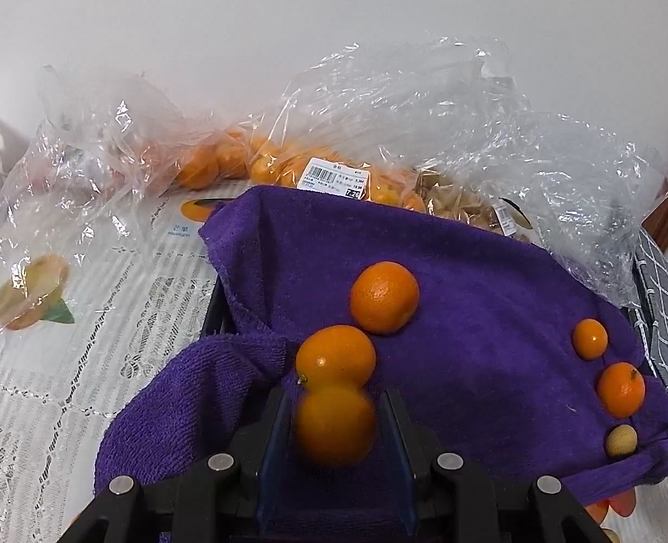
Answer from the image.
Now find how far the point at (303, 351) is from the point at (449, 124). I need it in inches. 11.7 inches
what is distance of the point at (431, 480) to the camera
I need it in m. 0.067 metres
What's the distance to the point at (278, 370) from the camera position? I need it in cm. 14.7 centimetres
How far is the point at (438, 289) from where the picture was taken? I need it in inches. 9.3 inches
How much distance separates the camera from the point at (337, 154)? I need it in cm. 31.0 centimetres
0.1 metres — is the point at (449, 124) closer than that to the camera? no
